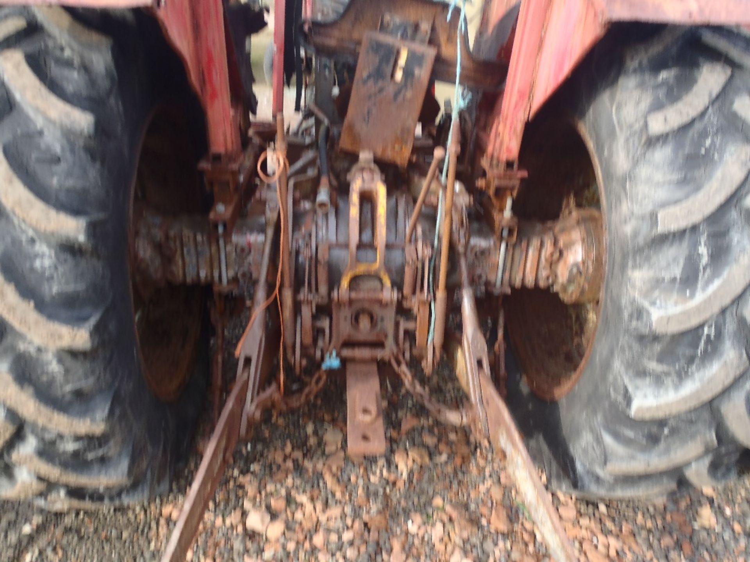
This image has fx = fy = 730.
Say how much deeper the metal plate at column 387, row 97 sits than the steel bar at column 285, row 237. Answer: Roughly 0.27 m farther from the camera.
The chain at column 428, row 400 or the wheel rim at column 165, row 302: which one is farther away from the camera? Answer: The wheel rim is the more distant one.
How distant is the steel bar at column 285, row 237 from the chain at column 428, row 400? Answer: Somewhere around 0.53 m.
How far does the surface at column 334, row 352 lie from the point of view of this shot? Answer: Approximately 1.83 m.
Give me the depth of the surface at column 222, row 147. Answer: Looks like 1.81 m.
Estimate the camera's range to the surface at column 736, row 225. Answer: Estimated at 1.42 m.
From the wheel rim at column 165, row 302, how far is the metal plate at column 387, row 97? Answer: They're about 0.86 m apart.
